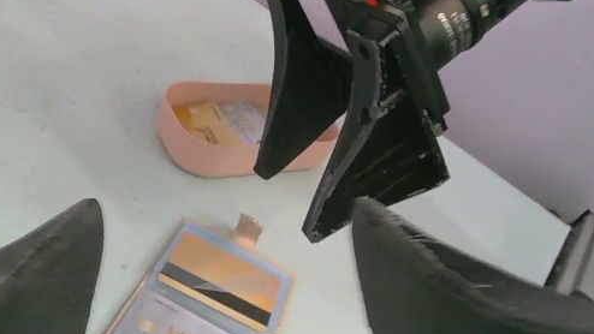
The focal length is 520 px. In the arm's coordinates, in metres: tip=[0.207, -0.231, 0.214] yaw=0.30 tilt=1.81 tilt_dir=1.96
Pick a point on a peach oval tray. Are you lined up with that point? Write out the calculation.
Peach oval tray: pixel (213, 161)
Going straight down, the gripper lands: below the picture
Offset right in the picture ≈ 0.043 m
Offset up in the picture ≈ 0.257 m
Picture right, in the arm's axes = (cos(yaw), sin(yaw)) = (cos(0.30), sin(0.30)) = (0.955, 0.296)
Picture up, in the arm's axes = (-sin(yaw), cos(yaw)) = (-0.296, 0.955)
Move = offset right × picture right + offset up × picture up = 0.043 × (0.955, 0.296) + 0.257 × (-0.296, 0.955) = (-0.035, 0.258) m
Goal = tip + move = (0.207, -0.231) + (-0.035, 0.258) = (0.172, 0.027) m
Distance to move = √((-0.035)² + 0.258²) = 0.260 m
Lined up (within 0.02 m)? 0.260 ≥ 0.02, so no
